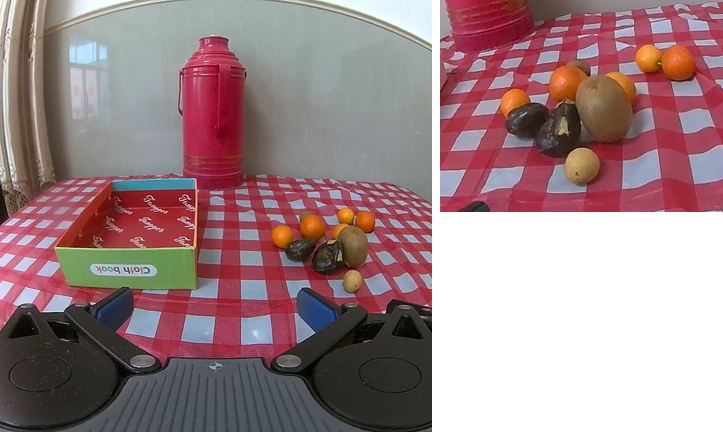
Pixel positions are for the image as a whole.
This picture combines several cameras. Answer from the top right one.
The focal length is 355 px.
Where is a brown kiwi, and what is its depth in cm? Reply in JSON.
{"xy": [605, 108], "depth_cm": 27.1}
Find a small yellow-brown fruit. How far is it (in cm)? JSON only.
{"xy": [582, 165], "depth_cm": 24.9}
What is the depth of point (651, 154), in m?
0.271
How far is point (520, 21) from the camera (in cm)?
56.0
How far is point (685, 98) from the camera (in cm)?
34.4
